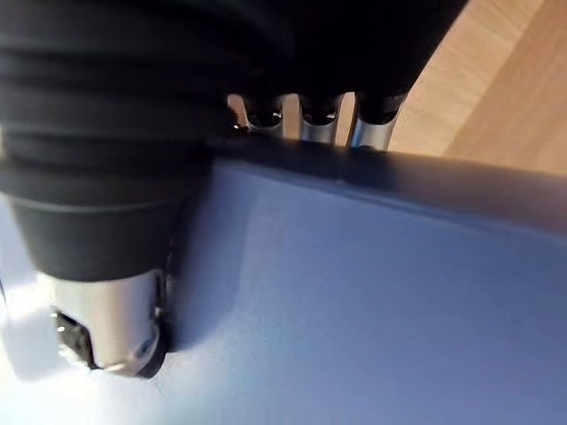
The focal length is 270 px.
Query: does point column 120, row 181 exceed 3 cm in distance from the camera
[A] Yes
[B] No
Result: [A] Yes
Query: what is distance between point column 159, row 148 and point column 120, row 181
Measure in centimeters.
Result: 1.2 cm
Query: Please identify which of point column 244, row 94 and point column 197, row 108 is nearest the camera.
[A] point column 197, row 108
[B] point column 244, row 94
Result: [A] point column 197, row 108
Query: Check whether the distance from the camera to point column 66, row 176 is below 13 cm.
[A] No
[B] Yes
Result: [B] Yes
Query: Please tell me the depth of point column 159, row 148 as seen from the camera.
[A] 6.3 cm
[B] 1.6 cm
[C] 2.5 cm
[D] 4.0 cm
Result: [A] 6.3 cm
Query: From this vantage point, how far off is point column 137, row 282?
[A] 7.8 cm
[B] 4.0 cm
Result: [A] 7.8 cm
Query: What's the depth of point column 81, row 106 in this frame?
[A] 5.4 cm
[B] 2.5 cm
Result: [A] 5.4 cm
